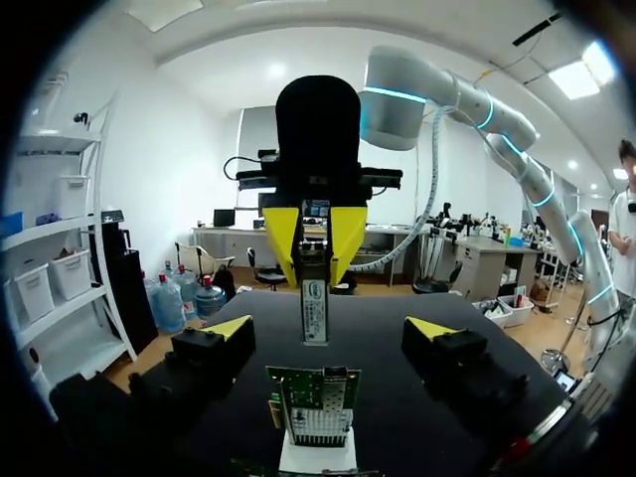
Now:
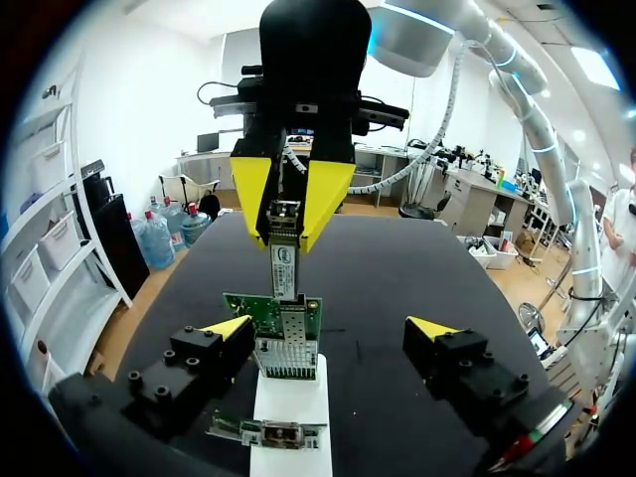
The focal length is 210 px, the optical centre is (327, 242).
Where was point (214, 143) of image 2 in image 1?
[230, 219]
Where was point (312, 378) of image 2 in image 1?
[342, 445]
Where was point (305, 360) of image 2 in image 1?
[338, 428]
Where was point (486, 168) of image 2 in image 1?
[493, 230]
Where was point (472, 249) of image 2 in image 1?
[488, 313]
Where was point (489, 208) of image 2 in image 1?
[500, 268]
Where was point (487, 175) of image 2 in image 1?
[494, 236]
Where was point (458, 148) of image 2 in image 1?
[464, 216]
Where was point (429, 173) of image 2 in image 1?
[439, 246]
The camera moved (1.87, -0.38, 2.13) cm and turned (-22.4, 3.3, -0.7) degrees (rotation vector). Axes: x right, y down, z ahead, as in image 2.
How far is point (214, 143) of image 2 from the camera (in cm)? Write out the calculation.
In image 1: (230, 219)
Lens distortion: too large to triangulate
Depth ~ 209.3 cm
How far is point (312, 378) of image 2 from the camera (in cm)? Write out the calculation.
In image 1: (342, 445)
Lens distortion: too large to triangulate
Depth ~ 19.1 cm
